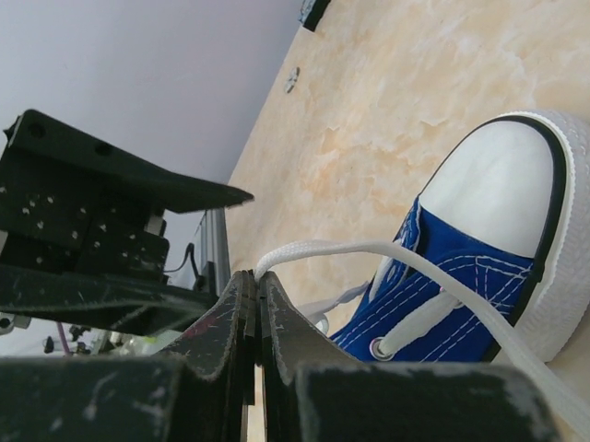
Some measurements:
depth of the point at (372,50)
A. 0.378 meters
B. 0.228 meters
A

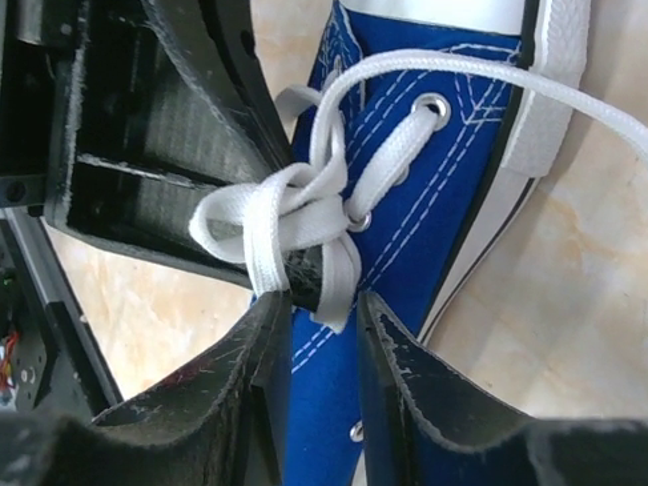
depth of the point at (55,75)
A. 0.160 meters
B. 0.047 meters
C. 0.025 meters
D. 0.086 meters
A

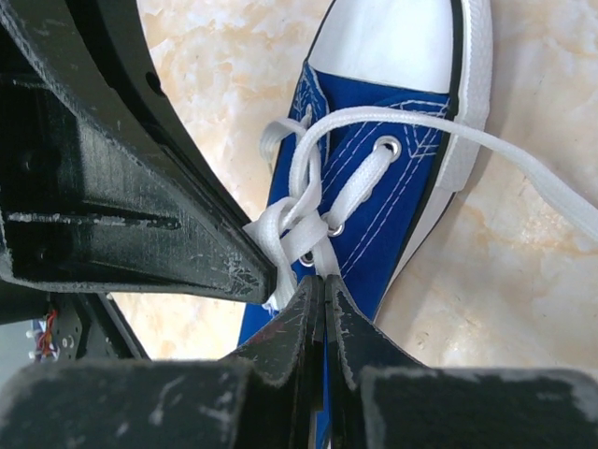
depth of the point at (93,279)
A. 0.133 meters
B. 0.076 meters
A

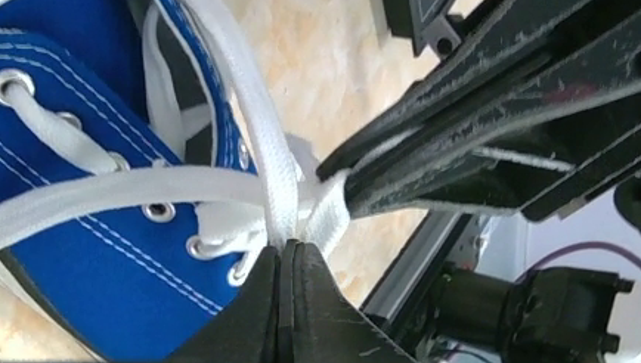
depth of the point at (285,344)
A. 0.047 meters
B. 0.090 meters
B

